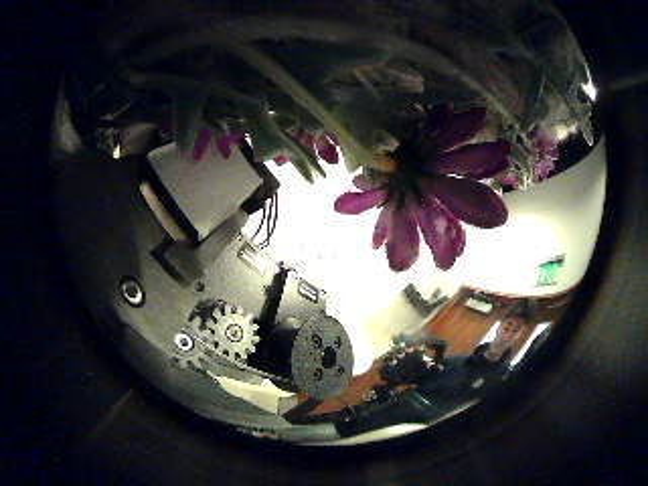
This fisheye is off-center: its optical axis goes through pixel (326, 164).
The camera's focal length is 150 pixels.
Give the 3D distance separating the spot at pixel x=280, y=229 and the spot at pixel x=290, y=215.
They're about 13.1cm apart.
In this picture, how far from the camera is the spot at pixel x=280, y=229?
I'd say 105.3cm.
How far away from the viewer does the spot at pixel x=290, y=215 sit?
Somewhere near 109.1cm.
